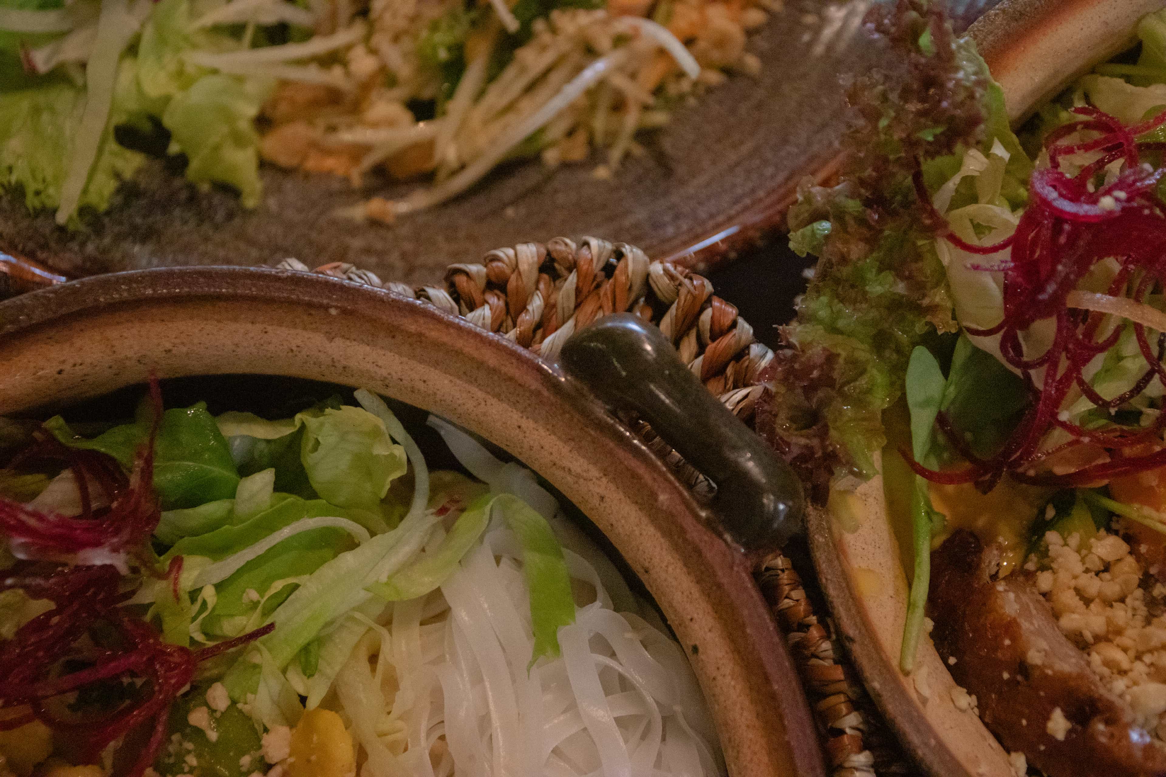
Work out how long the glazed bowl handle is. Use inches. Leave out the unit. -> 2.3
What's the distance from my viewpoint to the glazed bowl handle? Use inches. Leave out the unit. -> 8.1
